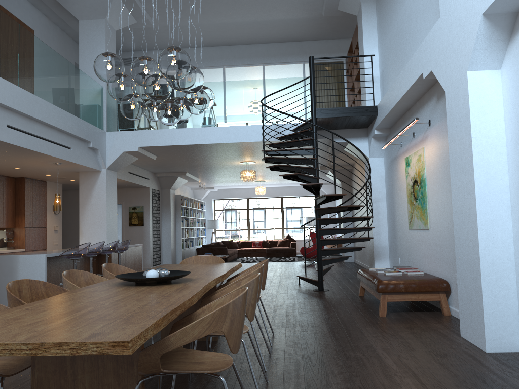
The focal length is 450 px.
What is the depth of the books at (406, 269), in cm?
666.0
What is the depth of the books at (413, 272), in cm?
633.0
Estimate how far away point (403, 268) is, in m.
6.955
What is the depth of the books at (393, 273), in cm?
637.5
